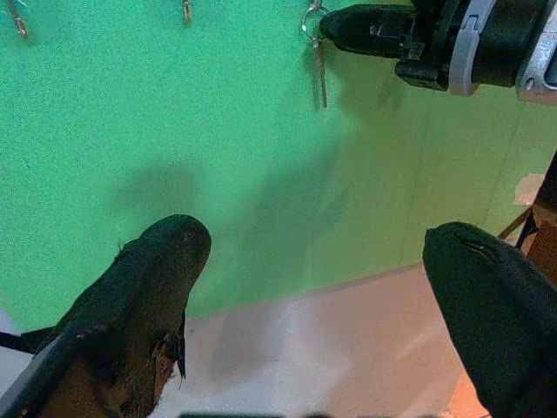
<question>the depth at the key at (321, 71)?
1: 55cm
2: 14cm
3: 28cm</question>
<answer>3</answer>
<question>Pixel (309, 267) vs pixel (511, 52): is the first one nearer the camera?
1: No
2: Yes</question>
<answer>1</answer>
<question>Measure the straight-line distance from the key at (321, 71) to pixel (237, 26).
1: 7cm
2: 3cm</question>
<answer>1</answer>
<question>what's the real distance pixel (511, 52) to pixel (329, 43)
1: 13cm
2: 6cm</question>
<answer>1</answer>
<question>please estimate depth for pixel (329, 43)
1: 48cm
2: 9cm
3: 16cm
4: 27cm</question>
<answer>4</answer>
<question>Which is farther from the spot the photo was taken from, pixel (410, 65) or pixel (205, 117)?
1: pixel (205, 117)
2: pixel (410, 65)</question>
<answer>1</answer>
